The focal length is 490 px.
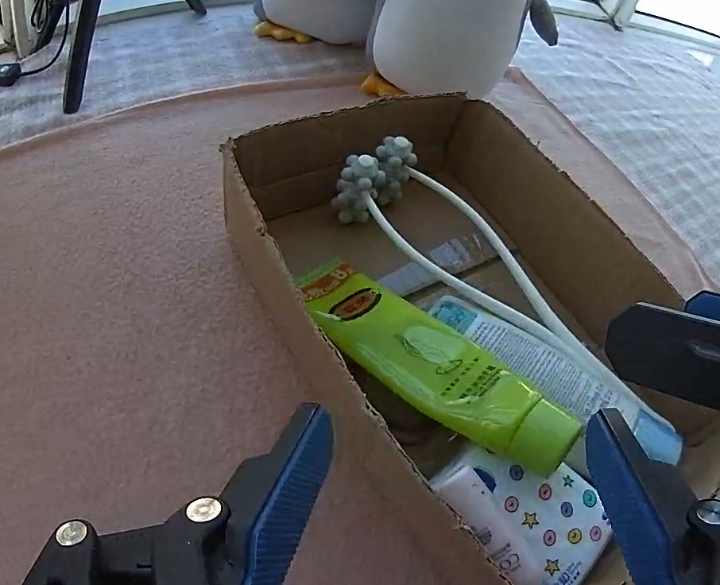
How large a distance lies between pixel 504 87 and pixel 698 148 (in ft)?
0.918

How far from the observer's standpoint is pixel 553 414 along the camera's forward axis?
0.547 ft

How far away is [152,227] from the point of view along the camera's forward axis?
26.8 cm

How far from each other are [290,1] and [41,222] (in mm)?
287

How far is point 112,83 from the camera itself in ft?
1.137

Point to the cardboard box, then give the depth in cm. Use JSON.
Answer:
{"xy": [267, 249], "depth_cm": 19.4}

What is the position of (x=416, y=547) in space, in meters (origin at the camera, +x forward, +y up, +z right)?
(0.191, -0.110, 0.020)

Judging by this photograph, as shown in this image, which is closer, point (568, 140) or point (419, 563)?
point (419, 563)

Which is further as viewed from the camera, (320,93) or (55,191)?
(320,93)

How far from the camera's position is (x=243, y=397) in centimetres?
22.1

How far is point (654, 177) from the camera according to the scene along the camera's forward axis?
40.8 centimetres

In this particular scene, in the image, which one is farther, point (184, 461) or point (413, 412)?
point (413, 412)

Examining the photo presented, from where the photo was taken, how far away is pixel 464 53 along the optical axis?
331 millimetres

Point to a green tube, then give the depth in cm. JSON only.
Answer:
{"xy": [434, 369], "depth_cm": 19.9}

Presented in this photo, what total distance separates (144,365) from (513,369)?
0.571 feet

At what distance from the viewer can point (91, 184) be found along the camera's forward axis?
27.9 cm

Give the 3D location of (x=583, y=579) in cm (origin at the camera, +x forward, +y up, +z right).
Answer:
(15.9, -11.9, 8.5)

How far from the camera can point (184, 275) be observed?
0.253 metres

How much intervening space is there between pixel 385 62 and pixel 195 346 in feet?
0.851
